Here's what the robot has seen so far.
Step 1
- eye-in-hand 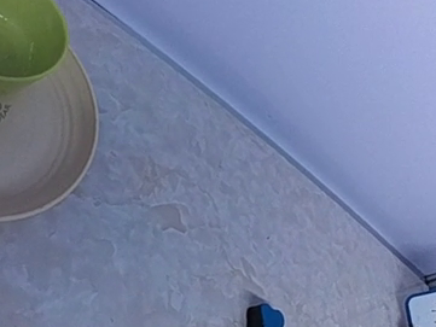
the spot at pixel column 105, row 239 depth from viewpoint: 0.331 metres
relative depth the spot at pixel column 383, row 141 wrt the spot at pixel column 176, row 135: 0.167 metres
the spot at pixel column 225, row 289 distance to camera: 0.407 metres
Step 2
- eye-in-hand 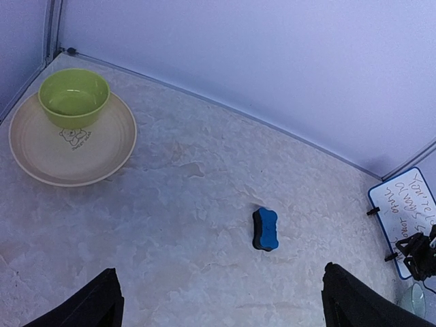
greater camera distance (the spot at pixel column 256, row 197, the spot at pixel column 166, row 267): The spot at pixel column 256, row 197
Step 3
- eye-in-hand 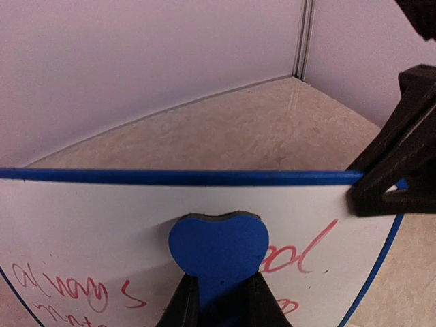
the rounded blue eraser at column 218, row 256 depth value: 0.086 metres
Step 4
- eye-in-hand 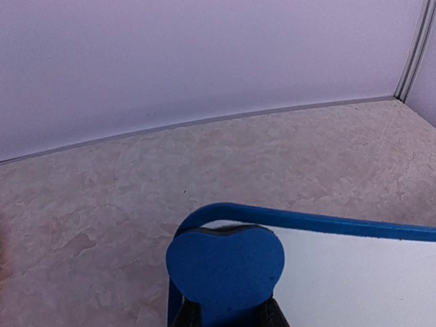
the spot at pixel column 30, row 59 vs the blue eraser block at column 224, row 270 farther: The spot at pixel column 30, row 59
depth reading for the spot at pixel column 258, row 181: 0.398 metres
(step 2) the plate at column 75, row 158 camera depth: 0.302 metres
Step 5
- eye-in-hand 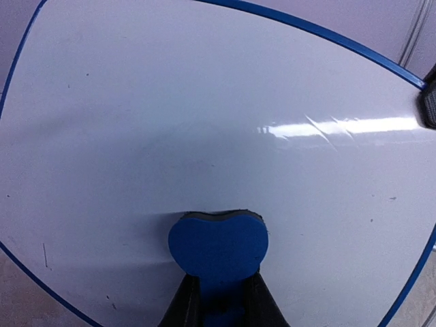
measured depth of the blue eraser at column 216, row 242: 0.086 metres
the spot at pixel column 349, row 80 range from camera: 0.096 metres
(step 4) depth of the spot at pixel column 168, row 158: 0.426 metres
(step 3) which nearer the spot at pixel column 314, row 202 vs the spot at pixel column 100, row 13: The spot at pixel column 314, row 202
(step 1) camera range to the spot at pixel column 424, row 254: 0.878 metres
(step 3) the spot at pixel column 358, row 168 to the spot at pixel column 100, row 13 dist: 0.484 metres
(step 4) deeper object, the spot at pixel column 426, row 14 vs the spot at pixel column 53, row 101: The spot at pixel column 426, row 14
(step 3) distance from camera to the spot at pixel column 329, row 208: 0.100 metres
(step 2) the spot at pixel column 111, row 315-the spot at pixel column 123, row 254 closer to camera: The spot at pixel column 111, row 315
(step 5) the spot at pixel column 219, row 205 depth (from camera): 0.106 metres
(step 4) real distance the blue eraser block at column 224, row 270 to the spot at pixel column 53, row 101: 0.440 metres
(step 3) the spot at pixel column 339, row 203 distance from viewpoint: 0.099 metres
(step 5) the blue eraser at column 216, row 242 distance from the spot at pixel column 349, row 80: 0.092 metres
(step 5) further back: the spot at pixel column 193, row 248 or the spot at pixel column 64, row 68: The spot at pixel column 64, row 68
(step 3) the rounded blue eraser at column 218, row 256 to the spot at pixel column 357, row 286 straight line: 0.103 metres
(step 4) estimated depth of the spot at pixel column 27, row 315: 0.224 metres
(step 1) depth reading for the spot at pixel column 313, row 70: 0.532 metres
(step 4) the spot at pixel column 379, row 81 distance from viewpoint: 0.658 metres
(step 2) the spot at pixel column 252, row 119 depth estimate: 0.582 metres
